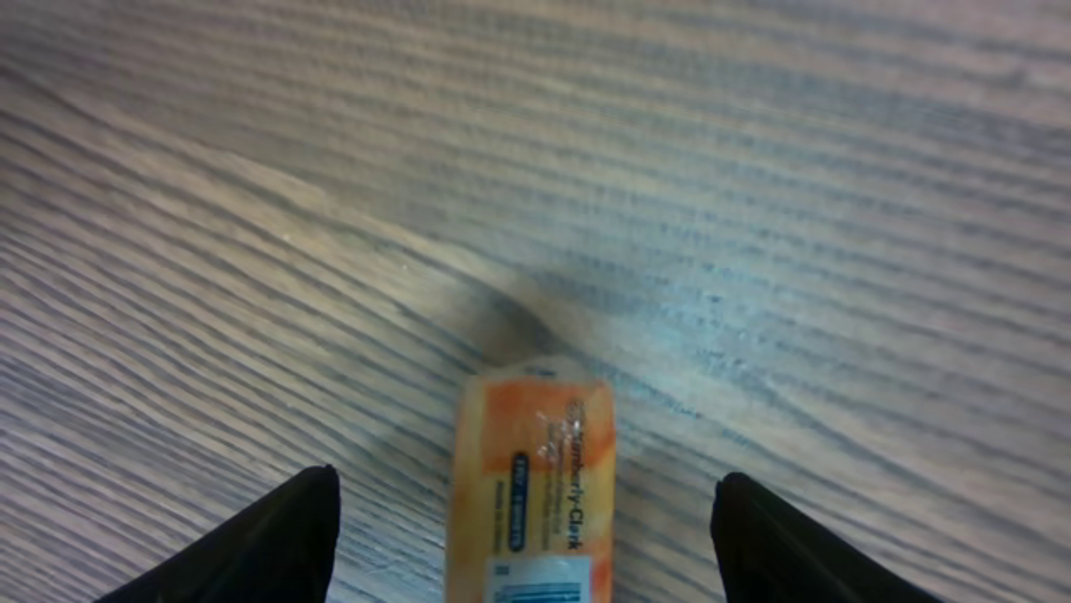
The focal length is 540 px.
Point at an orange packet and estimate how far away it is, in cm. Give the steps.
Location: (529, 533)
Opposite edges: (454, 478), (613, 483)
Size in the image = √((613 - 454)² + (483 - 478)²) = 159 px
Actual size ≈ 2.5 cm
Depth = focal length · actual size / size in the image = 540 · 2.5 / 159 = 8.5 cm
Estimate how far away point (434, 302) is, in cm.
14.0
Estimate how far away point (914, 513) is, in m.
0.13
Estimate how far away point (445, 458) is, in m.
0.13
